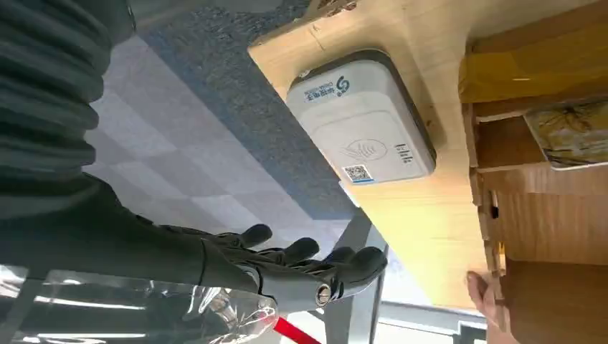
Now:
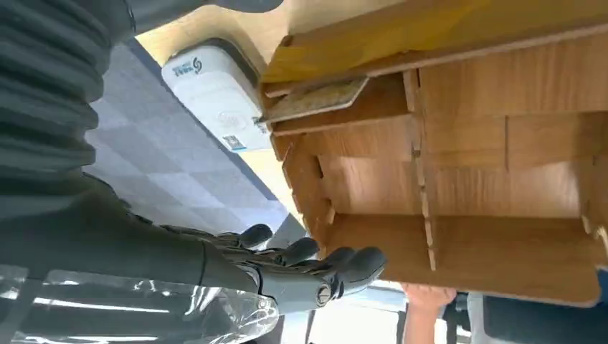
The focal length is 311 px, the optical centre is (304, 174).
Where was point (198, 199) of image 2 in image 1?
[241, 221]
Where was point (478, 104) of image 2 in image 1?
out of view
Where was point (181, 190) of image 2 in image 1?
[224, 213]
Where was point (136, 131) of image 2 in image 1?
[182, 156]
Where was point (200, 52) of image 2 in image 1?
[350, 69]
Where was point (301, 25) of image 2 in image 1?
[491, 26]
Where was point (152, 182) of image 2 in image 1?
[195, 205]
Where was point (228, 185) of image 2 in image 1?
[271, 206]
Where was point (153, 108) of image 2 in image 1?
[200, 133]
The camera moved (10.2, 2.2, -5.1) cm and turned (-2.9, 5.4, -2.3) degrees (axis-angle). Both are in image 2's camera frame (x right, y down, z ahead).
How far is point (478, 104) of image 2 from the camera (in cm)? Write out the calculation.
Match in image 1: out of view, so can't triangulate
Estimated depth ≈ 18.5 cm
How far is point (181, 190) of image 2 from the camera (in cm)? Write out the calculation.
Match in image 1: (224, 213)
Lens distortion: small
Without the rotation = (224, 213) rotated by (2.9, -5.4, 2.3) degrees = (191, 194)
Disparity in x = 191 - 181 = 10 px
Pixels from centre = 191 - 304 = -113 px
Depth = (focal length * move right - pixels from centre * move ahead) / disparity = (311 * 10.2 - (-113) * (-5.1)) / 10 = (3172.2 - 576.3) / 10 = 2595.9 / 10 = 259.6 cm
